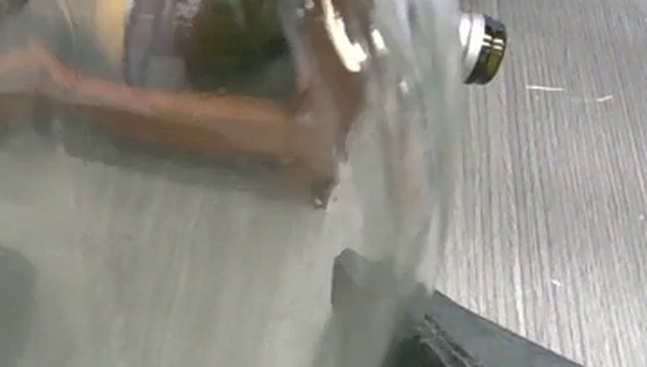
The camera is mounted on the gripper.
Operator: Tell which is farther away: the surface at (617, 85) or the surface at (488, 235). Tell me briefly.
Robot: The surface at (617, 85).
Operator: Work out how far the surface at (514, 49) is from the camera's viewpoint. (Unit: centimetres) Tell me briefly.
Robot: 38.6 cm.
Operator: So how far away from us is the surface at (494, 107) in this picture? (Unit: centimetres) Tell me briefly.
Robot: Roughly 35.8 cm.
